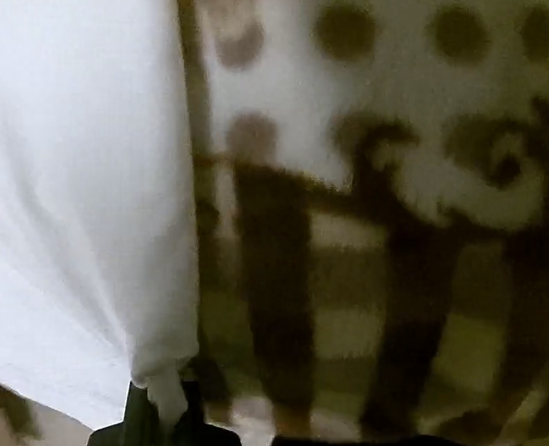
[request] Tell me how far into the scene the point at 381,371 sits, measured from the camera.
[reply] 8.4 centimeters
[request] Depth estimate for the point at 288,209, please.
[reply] 7.5 centimeters
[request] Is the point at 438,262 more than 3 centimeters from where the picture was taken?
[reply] yes
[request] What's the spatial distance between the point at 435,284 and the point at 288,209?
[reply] 3.0 centimeters
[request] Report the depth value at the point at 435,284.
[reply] 7.3 centimeters
